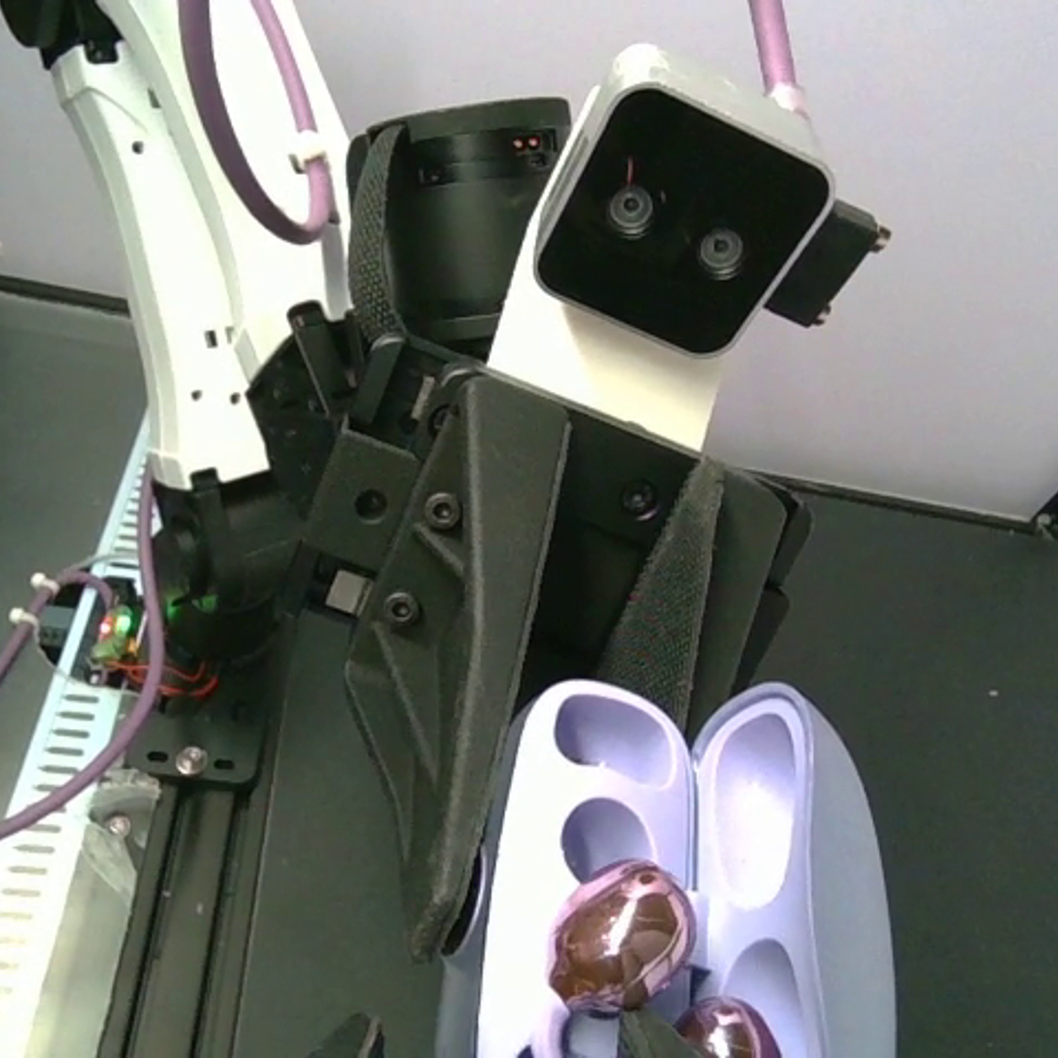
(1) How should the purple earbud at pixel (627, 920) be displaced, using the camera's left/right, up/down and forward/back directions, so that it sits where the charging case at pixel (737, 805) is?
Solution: 18 mm right; 7 mm up; 20 mm forward
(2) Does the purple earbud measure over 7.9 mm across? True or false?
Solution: true
